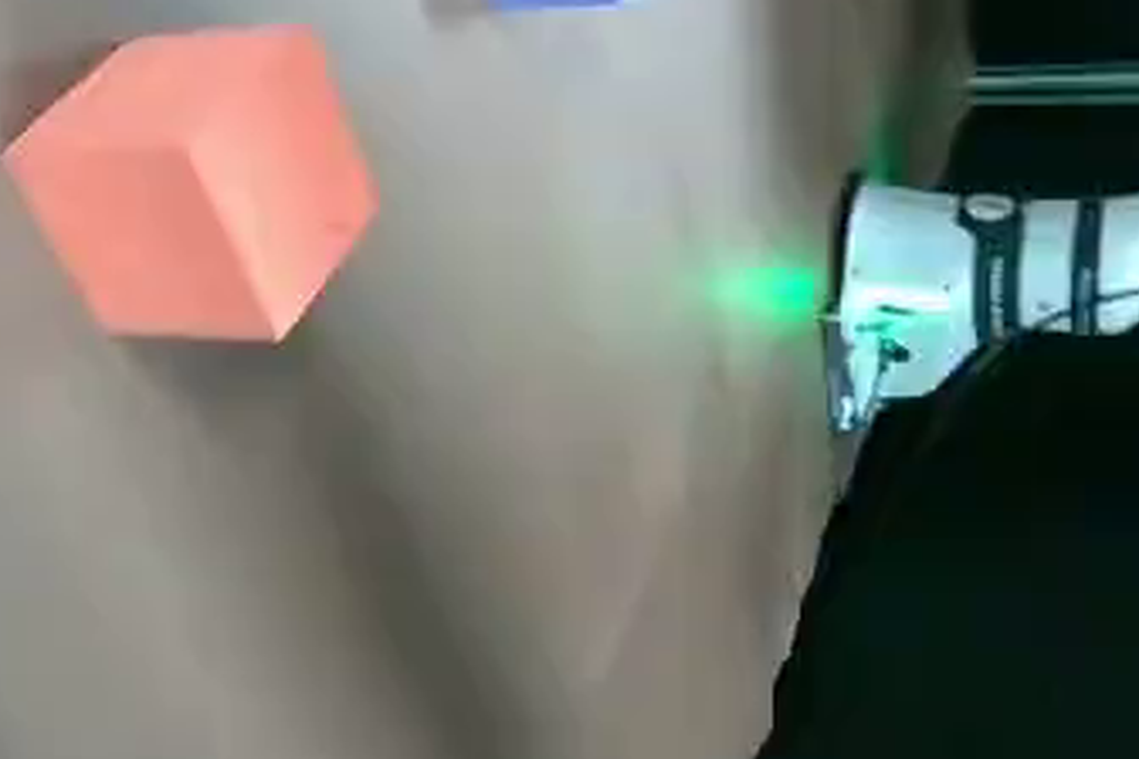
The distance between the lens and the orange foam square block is 31.5 centimeters.
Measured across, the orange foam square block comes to 8.6 centimeters.
